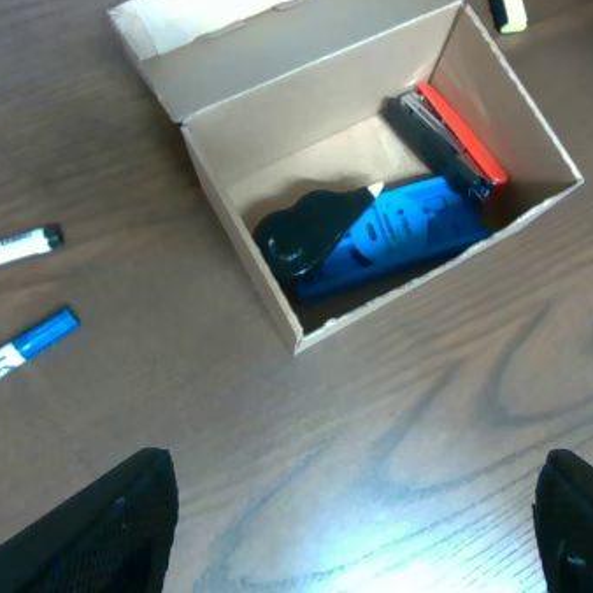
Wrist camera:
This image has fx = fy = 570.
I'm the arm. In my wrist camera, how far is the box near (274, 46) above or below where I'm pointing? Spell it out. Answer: Forty-five millimetres up
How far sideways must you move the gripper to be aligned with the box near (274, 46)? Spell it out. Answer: Forty-nine millimetres to the left
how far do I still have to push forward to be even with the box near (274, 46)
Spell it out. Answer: Three hundred nineteen millimetres
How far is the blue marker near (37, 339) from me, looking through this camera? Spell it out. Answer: Three hundred fifty-seven millimetres
